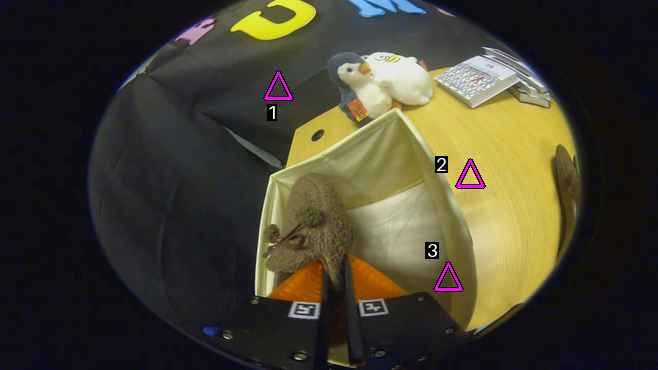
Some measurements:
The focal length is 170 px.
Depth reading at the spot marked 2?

About 22.0 centimeters from the camera.

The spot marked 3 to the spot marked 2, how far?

Straight line: 19.5 centimeters.

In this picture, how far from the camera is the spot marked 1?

55.0 centimeters, roughly.

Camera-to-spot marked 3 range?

Close to 17.0 centimeters.

